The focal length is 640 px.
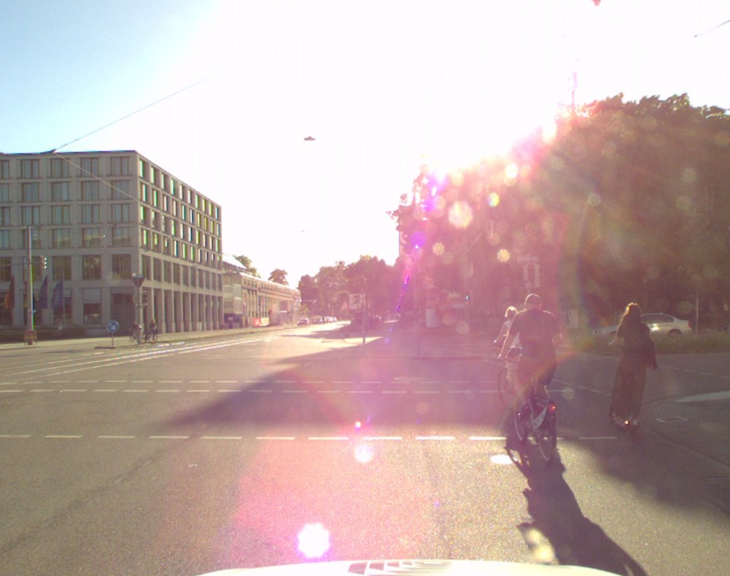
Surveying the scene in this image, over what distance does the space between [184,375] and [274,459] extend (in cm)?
1074

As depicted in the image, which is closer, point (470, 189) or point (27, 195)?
point (470, 189)

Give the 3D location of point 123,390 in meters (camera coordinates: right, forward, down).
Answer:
(-5.12, 13.71, 2.17)

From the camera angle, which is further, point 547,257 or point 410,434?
point 547,257

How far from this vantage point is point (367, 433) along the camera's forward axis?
8388mm

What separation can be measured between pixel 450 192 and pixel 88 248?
54.8m

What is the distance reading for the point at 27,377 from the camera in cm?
1808

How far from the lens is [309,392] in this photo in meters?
13.0

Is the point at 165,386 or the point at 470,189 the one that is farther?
the point at 470,189

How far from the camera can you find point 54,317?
81.3 meters

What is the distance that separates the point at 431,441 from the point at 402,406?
10.0ft

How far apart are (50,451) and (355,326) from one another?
186 ft

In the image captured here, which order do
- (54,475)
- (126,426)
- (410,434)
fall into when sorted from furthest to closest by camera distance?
(126,426)
(410,434)
(54,475)

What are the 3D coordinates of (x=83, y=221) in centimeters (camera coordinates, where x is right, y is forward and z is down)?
(-3490, 8152, -806)

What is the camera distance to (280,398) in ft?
39.6

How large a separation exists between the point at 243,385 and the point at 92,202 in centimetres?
7510

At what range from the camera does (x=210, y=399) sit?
12.1 m

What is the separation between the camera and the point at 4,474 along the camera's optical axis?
6.34 metres

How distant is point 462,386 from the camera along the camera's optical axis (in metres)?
13.7

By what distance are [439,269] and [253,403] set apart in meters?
32.2

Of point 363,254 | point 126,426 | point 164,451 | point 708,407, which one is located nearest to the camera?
point 164,451

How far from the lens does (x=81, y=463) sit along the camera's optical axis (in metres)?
6.82

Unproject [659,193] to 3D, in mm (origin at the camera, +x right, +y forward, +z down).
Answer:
(18440, 39184, -5766)
